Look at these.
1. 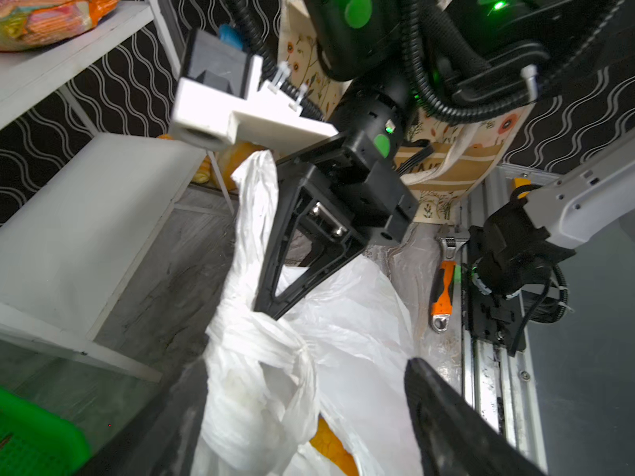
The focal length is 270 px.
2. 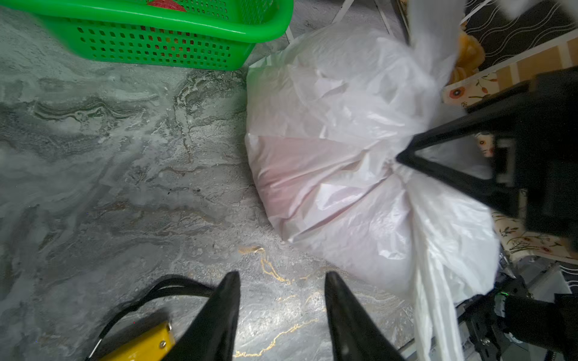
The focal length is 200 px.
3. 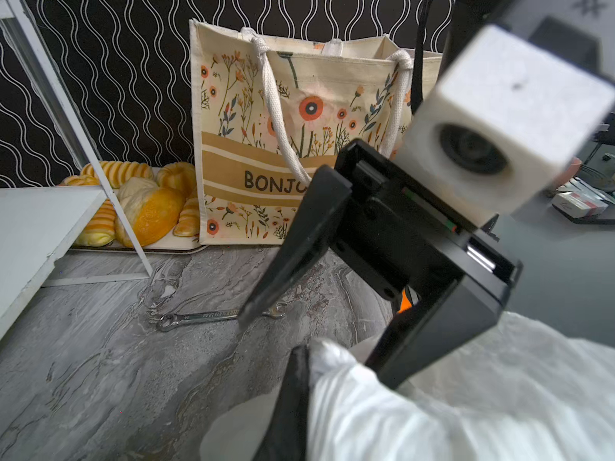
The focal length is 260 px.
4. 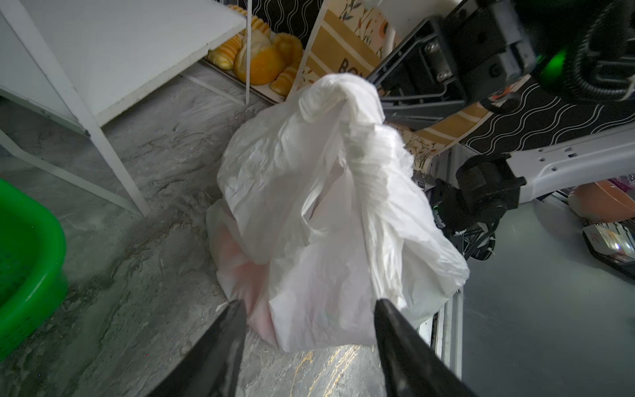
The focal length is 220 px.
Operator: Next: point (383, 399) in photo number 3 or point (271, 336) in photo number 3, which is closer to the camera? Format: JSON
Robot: {"answer": "point (383, 399) in photo number 3"}
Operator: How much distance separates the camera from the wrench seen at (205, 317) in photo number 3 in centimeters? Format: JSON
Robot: {"answer_cm": 38}
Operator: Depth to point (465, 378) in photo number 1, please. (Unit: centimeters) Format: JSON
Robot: {"answer_cm": 39}
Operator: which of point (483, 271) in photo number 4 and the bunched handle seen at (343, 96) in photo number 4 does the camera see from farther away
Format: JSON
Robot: {"answer": "point (483, 271) in photo number 4"}
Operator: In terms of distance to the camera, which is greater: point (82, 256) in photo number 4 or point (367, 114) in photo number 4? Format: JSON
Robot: {"answer": "point (82, 256) in photo number 4"}
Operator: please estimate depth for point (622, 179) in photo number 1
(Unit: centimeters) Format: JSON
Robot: {"answer_cm": 27}
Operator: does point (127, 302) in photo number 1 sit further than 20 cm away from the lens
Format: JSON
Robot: {"answer": true}
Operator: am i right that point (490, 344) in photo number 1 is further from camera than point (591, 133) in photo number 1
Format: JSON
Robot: {"answer": false}
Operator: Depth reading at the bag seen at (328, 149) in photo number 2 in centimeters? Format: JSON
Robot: {"answer_cm": 16}
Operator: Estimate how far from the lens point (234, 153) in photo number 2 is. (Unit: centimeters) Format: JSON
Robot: {"answer_cm": 25}
